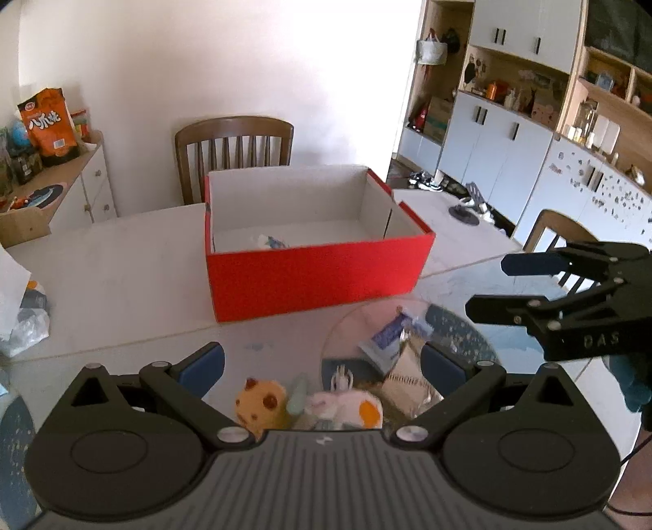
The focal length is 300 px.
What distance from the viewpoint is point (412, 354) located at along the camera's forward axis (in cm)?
29.9

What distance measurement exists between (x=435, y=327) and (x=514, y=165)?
83.86 inches

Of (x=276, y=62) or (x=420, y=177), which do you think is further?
(x=420, y=177)

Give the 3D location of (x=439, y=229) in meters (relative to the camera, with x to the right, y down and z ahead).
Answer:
(0.244, -0.088, 0.600)

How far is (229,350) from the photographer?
0.330 m

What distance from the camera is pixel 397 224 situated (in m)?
0.449

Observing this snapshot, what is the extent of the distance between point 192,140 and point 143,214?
58.2cm

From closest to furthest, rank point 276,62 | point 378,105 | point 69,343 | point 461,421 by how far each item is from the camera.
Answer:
point 461,421 → point 69,343 → point 276,62 → point 378,105

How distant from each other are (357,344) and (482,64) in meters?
2.839

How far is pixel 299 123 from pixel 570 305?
122.6cm

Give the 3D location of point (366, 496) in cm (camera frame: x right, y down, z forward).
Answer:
(0.8, 3.9, 4.2)

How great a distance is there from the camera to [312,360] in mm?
335

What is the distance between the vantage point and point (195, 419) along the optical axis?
0.063 metres

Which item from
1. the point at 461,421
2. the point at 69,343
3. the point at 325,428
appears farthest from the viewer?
the point at 69,343

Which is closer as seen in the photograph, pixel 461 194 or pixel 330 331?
pixel 330 331

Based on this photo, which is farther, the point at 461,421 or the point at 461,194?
the point at 461,194

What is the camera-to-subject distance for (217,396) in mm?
284

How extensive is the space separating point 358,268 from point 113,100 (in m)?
1.063

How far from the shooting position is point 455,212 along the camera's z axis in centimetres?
67.1

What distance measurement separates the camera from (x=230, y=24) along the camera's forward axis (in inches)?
30.01

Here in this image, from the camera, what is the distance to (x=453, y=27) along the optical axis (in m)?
2.117

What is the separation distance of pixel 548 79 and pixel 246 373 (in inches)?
108.22

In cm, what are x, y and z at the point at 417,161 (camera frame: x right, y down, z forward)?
(96.0, -111.3, 285.6)
